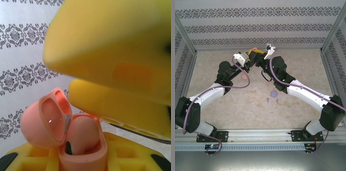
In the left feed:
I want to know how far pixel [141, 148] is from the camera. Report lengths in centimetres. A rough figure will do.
7 cm or so.
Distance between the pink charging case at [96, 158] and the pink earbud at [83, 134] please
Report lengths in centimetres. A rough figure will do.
About 1 cm, straight-line.
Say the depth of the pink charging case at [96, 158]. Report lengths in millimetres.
I'd say 54 mm.
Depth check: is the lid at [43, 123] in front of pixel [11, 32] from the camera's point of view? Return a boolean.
True
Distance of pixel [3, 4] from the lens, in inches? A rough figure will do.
Around 17 in.
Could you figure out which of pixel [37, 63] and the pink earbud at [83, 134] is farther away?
Pixel [37, 63] sits farther back.
